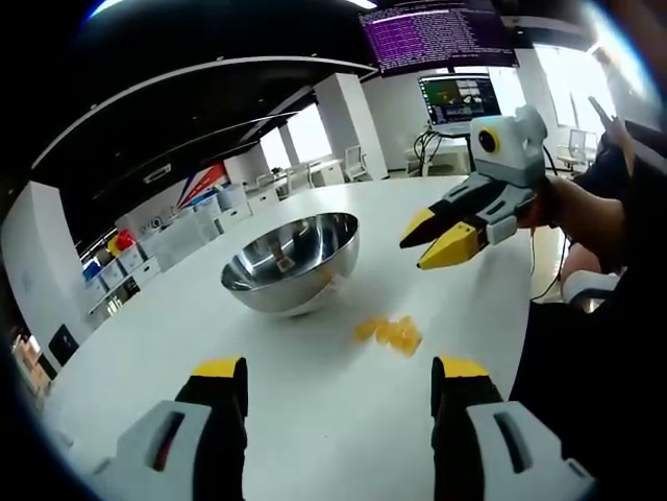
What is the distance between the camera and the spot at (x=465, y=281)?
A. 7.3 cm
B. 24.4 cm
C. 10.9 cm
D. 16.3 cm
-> B
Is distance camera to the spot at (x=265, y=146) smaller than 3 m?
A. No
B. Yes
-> A
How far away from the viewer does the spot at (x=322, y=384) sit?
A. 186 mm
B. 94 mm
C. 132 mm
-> A
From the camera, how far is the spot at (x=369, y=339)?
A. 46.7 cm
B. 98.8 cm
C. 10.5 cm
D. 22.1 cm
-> D
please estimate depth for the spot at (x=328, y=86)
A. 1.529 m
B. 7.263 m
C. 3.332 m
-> C
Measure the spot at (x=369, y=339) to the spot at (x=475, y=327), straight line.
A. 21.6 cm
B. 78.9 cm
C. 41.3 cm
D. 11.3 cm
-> D
